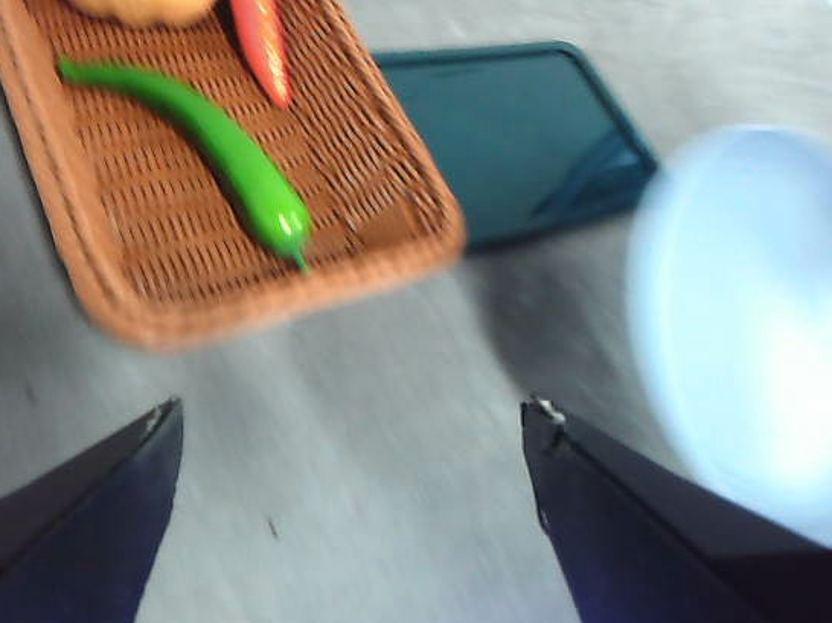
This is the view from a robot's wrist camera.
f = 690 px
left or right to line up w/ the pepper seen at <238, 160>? It's left for the pepper seen at <238, 160>.
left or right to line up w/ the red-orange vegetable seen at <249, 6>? It's left for the red-orange vegetable seen at <249, 6>.
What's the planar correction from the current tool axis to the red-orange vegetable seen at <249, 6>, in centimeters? The gripper should go 6.2 cm to the left and 7.9 cm up.
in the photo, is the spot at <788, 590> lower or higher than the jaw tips In the photo, the spot at <788, 590> appears lower than the jaw tips.
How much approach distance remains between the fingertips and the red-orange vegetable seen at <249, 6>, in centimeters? 31.8 cm ahead.
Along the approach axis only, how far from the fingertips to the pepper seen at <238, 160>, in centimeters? Approx. 24.4 cm.
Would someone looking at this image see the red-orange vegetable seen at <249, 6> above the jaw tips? Yes.
